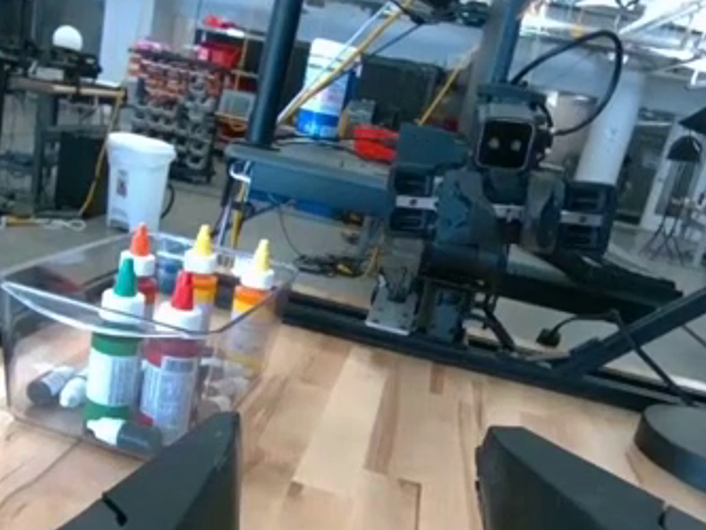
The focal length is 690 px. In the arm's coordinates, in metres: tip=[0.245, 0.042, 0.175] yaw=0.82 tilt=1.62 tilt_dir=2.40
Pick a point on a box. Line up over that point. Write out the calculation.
Box: pixel (56, 319)
Where the gripper would land: below the image
Offset right in the image ≈ -0.143 m
Offset up in the image ≈ 0.288 m
Image right, in the arm's axes = (cos(yaw), sin(yaw)) = (cos(0.82), sin(0.82)) = (0.682, 0.731)
Image up, in the arm's axes = (-sin(yaw), cos(yaw)) = (-0.731, 0.682)
Move = offset right × image right + offset up × image up = -0.143 × (0.682, 0.731) + 0.288 × (-0.731, 0.682) = (-0.308, 0.092) m
New position = tip + move = (0.245, 0.042) + (-0.308, 0.092) = (-0.063, 0.134) m
Distance to move = √((-0.308)² + 0.092²) = 0.321 m
Lined up to begin with (within 0.02 m)? 0.321 ≥ 0.02, so no
